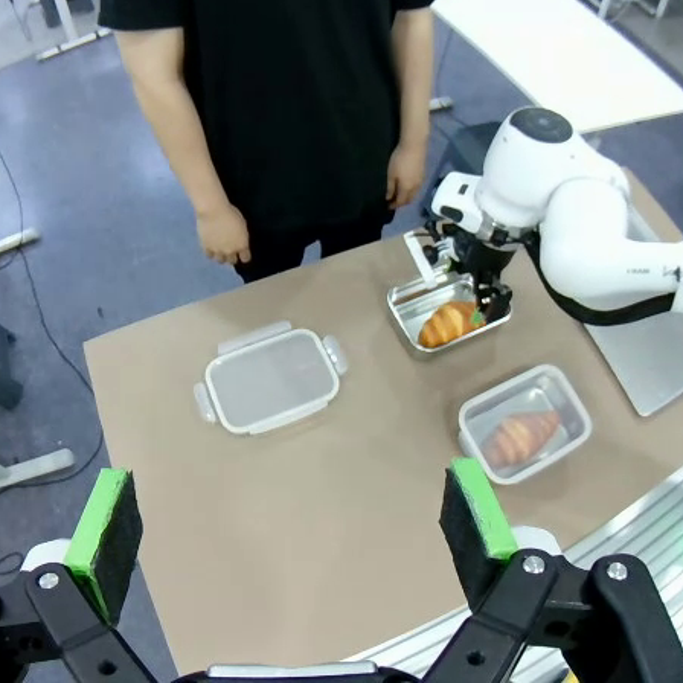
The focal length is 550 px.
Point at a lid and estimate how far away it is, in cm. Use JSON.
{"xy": [266, 384], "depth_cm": 83.2}
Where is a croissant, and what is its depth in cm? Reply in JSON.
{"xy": [520, 438], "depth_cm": 77.3}
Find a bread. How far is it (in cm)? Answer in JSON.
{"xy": [459, 317], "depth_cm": 82.4}
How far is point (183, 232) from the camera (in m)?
2.119
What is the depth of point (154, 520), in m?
0.737
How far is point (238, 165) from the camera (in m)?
0.835
